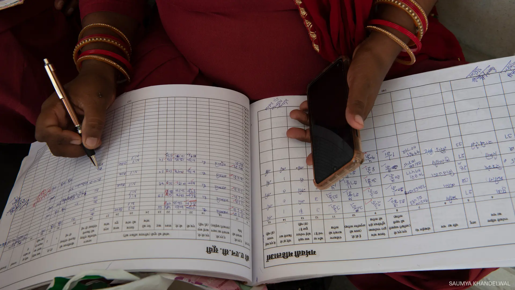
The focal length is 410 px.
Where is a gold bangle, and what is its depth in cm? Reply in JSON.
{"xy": [99, 40], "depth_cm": 51.6}
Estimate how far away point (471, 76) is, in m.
0.489
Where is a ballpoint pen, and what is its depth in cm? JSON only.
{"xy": [68, 107], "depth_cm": 47.6}
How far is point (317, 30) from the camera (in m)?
0.491
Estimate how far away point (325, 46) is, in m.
0.503
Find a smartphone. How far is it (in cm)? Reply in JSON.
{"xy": [332, 126], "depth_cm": 45.2}
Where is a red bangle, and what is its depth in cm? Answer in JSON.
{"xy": [110, 54], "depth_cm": 51.5}
